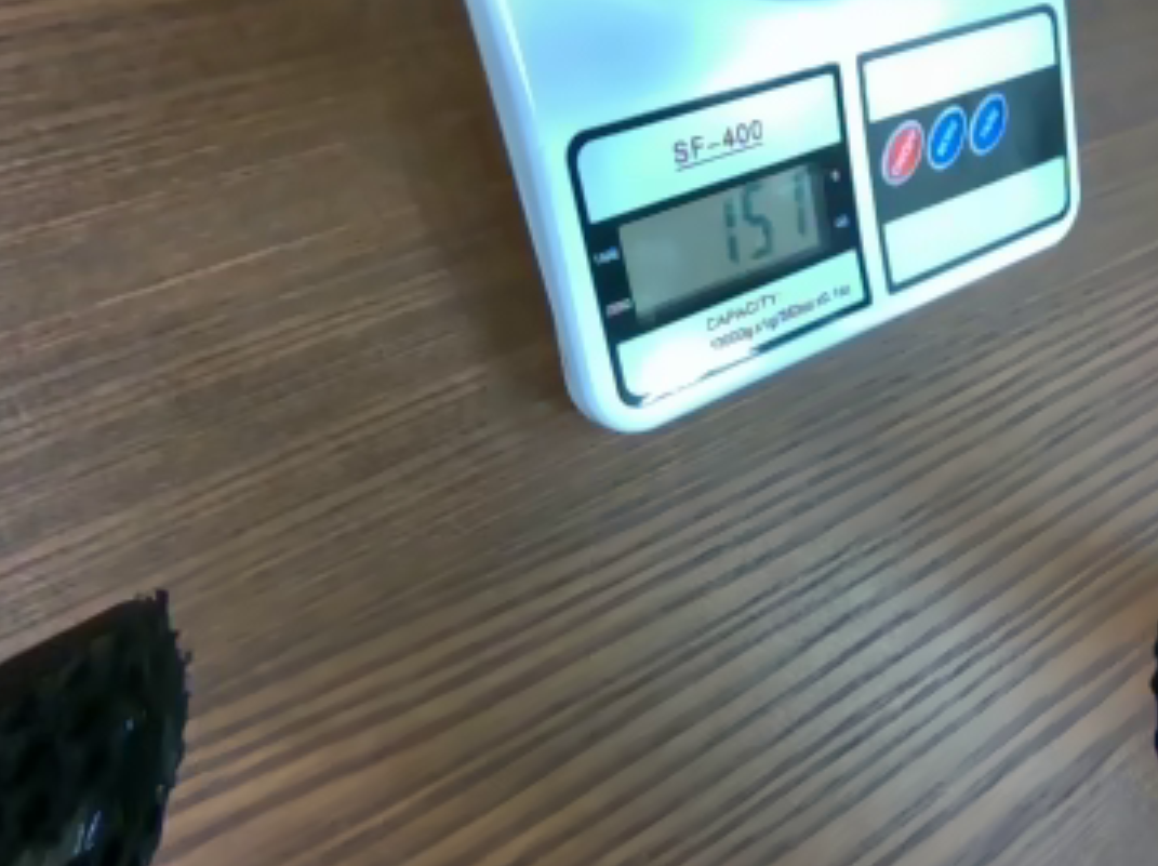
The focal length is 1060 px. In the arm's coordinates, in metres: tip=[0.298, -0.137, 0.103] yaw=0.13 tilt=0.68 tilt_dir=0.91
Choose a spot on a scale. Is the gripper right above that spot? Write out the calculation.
Scale: pixel (793, 124)
Going straight down, the gripper lands at: (376, 470)
Error right in the image: about 0.080 m
Error up in the image: about 0.069 m
Image right, in the arm's axes = (cos(yaw), sin(yaw)) = (cos(0.13), sin(0.13)) = (0.992, 0.130)
Image up, in the arm's axes = (-sin(yaw), cos(yaw)) = (-0.130, 0.992)
Move = error right * image right + error up * image up = 0.080 * (0.992, 0.130) + 0.069 * (-0.130, 0.992) = (0.070, 0.079) m
Goal = tip + move = (0.298, -0.137) + (0.070, 0.079) = (0.368, -0.058) m
Distance to move = sqrt(0.070^2 + 0.079^2) = 0.106 m
Lined up (within 0.02 m)? 0.106 >= 0.02, so no
